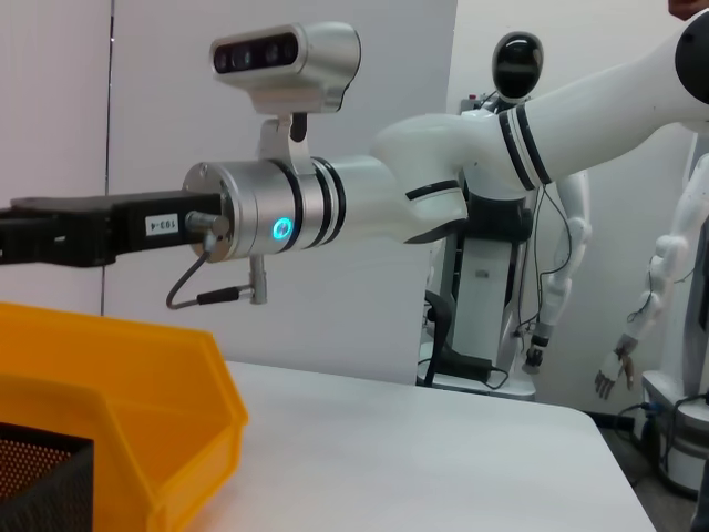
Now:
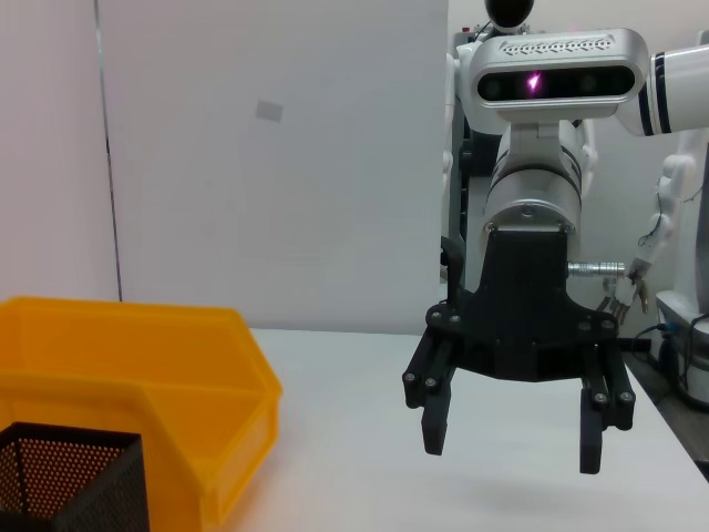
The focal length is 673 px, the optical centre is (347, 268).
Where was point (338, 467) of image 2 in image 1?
[297, 503]
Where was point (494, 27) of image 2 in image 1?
[500, 97]
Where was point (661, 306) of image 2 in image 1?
[647, 385]
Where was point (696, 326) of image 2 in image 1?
[679, 408]
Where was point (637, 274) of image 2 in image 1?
[624, 350]
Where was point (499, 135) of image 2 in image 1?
[497, 200]
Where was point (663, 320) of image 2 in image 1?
[647, 400]
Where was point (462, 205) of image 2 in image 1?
[456, 265]
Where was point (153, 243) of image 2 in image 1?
[140, 266]
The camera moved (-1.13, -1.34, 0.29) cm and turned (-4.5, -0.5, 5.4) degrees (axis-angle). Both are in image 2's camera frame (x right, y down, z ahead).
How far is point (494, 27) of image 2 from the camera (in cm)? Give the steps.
In image 1: (500, 97)
Lens distortion: small
Corrected for the turn = (500, 97) rotated by (4.5, 0.5, -5.4) degrees = (490, 25)
Disparity in x = 490 - 494 = -4 px, too small to triangulate
Depth ≈ 220.5 cm
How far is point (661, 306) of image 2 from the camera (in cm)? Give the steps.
In image 1: (647, 385)
Lens distortion: small
Corrected for the turn = (647, 385) rotated by (4.5, 0.5, -5.4) degrees = (659, 303)
Disparity in y = 303 - 306 = -3 px, too small to triangulate
Depth ≈ 262.0 cm
